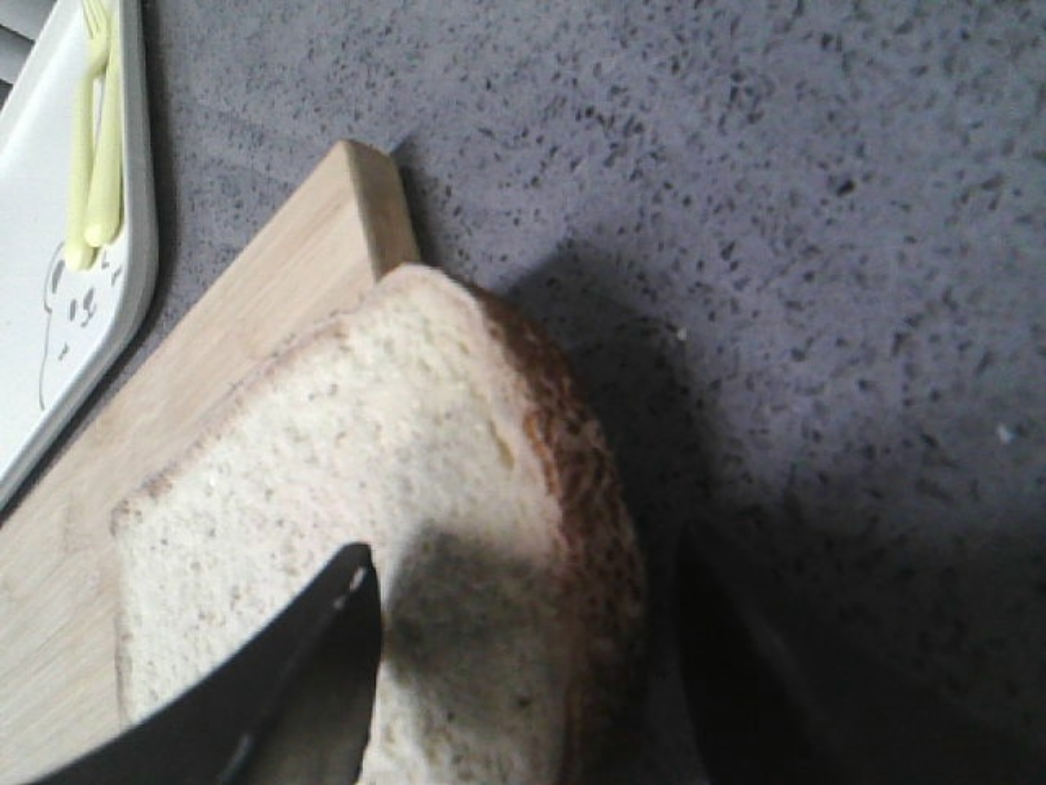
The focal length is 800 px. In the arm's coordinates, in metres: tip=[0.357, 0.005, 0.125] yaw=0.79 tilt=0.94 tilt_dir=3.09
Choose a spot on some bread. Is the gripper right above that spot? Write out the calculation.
Bread: pixel (422, 429)
Spot straight below the gripper: (538, 594)
Offset right in the image ≈ -0.019 m
Offset up in the image ≈ 0.026 m
Image right, in the arm's axes = (cos(yaw), sin(yaw)) = (cos(0.79), sin(0.79)) = (0.704, 0.710)
Image up, in the arm's axes = (-sin(yaw), cos(yaw)) = (-0.710, 0.704)
Move = offset right × image right + offset up × image up = -0.019 × (0.704, 0.710) + 0.026 × (-0.710, 0.704) = (-0.032, 0.005) m
Goal = tip + move = (0.357, 0.005) + (-0.032, 0.005) = (0.325, 0.010) m
Length of the move = √((-0.032)² + 0.005²) = 0.032 m
Lined up (within 0.02 m)? 0.032 ≥ 0.02, so no
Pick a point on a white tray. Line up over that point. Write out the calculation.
White tray: pixel (67, 322)
Spot straight below the gripper: (538, 594)
Offset right in the image ≈ -0.304 m
Offset up in the image ≈ 0.128 m
Image right, in the arm's axes = (cos(yaw), sin(yaw)) = (cos(0.79), sin(0.79)) = (0.704, 0.710)
Image up, in the arm's axes = (-sin(yaw), cos(yaw)) = (-0.710, 0.704)
Move = offset right × image right + offset up × image up = -0.304 × (0.704, 0.710) + 0.128 × (-0.710, 0.704) = (-0.305, -0.126) m
Goal = tip + move = (0.357, 0.005) + (-0.305, -0.126) = (0.052, -0.121) m
Length of the move = √((-0.305)² + (-0.126)²) = 0.330 m
Lined up already (within 0.02 m)? 0.330 ≥ 0.02, so no
